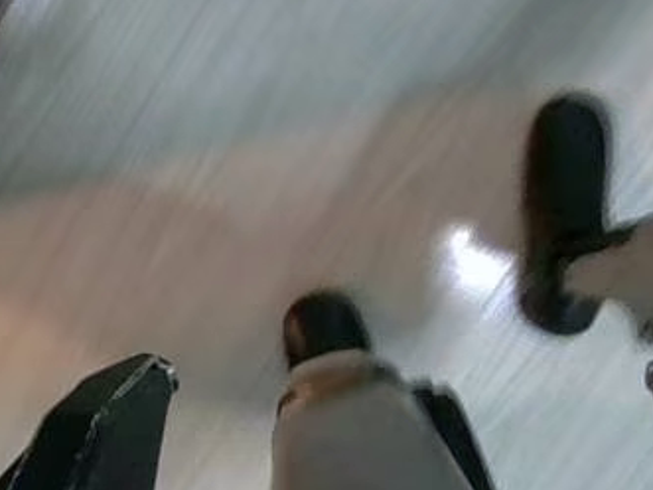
> Tell me how far into the scene the point at (604, 137) sits, measured from the camera.
Approx. 0.568 m.
> Tell me how far into the scene the point at (535, 435) sits, measured from the camera.
Approx. 0.627 m.
> Tell me how far into the scene the point at (397, 127) sits, measured from the camera.
Approx. 0.592 m.
> Tell me how far into the scene the point at (223, 83) sits, measured from the camera.
Approx. 0.579 m.
> Tell me how far into the scene the point at (42, 461) sits, measured from the camera.
Approx. 0.081 m.
